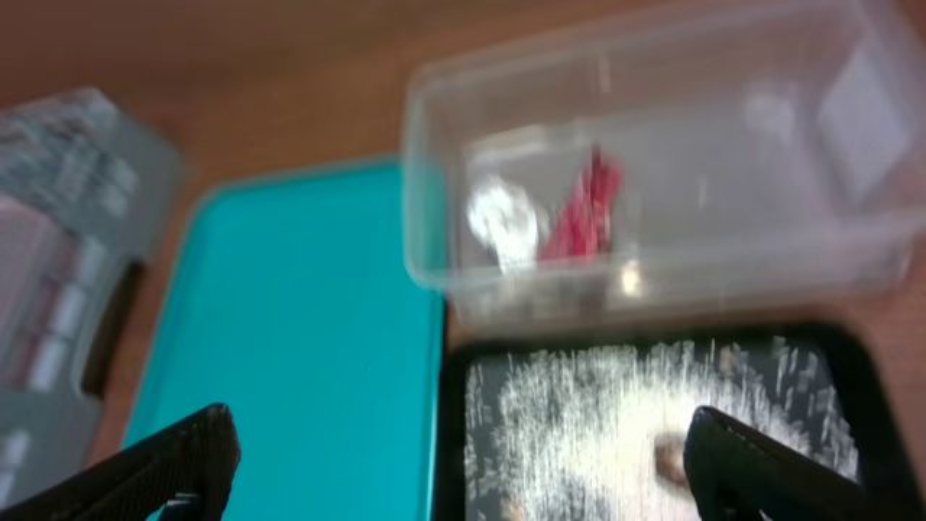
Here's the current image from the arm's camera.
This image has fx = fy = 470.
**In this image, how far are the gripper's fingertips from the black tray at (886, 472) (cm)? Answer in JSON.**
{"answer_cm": 31.8}

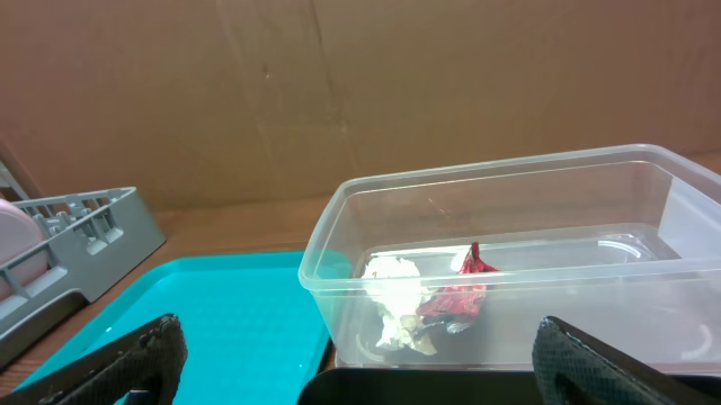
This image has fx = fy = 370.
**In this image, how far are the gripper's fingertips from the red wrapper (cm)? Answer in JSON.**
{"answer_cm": 17.7}

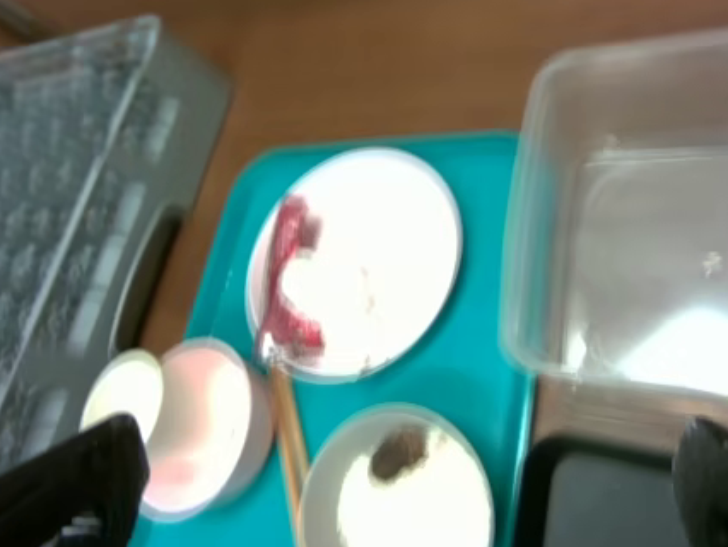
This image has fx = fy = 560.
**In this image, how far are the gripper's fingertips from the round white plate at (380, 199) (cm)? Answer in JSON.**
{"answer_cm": 37.2}

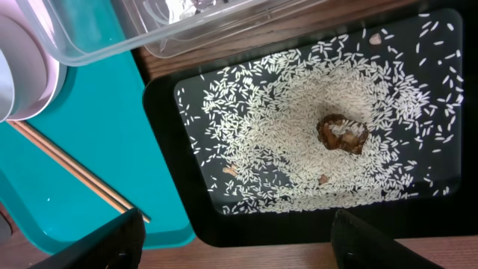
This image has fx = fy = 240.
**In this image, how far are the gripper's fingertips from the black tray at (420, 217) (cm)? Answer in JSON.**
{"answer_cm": 22.1}

